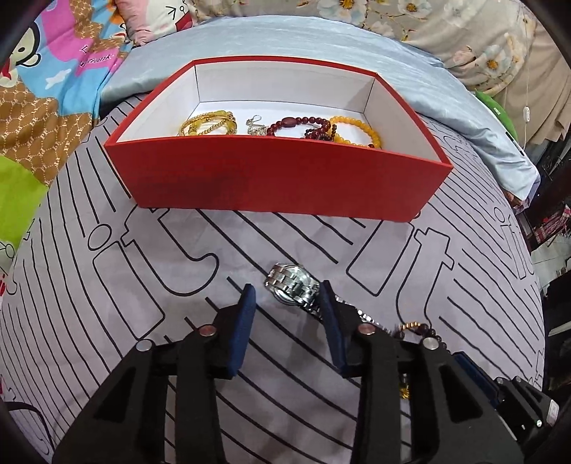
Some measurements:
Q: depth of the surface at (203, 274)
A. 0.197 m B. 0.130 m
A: B
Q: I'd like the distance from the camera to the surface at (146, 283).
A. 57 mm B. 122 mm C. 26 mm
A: B
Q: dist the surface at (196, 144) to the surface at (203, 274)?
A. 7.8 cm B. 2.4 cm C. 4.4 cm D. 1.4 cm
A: A
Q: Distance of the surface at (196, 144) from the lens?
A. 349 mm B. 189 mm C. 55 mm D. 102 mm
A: D
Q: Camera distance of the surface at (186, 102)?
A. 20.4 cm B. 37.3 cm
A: A
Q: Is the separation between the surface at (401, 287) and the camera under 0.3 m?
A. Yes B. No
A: A
